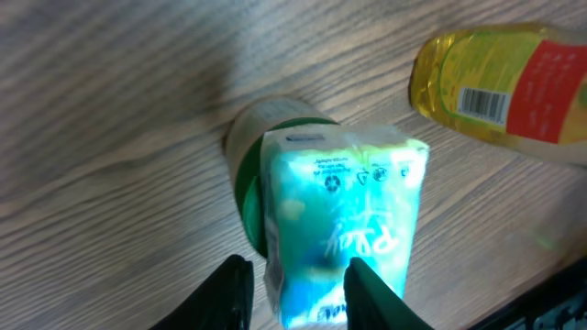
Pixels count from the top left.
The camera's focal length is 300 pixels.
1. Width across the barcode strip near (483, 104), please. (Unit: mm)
About 14 mm, judging by the image.
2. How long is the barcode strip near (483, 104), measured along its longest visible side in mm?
Best guess, 27 mm.
